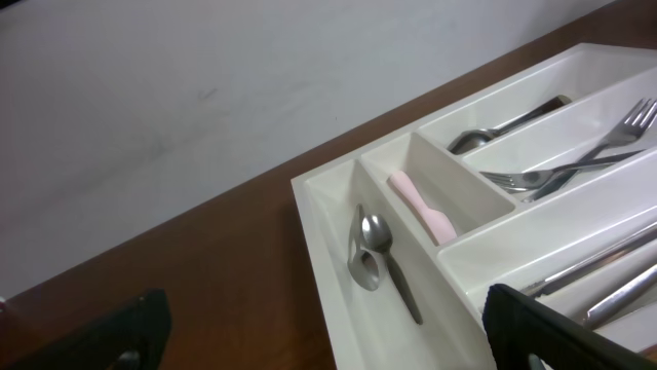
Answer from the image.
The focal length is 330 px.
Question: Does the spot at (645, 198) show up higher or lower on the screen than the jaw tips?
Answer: higher

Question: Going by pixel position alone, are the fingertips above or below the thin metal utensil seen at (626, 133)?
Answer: below

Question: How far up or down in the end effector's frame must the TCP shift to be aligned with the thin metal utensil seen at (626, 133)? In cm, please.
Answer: down: 2.8 cm

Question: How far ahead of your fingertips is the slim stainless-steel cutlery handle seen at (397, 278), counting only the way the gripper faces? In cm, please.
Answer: about 16.7 cm

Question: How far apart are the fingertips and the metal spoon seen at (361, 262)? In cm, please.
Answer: about 24.3 cm

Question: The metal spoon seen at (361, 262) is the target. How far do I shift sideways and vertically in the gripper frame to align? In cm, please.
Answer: right: 3.2 cm, down: 14.2 cm

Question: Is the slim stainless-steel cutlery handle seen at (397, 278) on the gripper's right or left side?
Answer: right

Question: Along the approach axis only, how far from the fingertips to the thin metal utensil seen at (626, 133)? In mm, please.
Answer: about 259 mm

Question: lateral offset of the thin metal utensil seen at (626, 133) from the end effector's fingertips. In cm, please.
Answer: right: 30.6 cm

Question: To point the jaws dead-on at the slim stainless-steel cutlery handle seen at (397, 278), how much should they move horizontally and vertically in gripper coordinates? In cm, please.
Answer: right: 6.3 cm, down: 13.8 cm

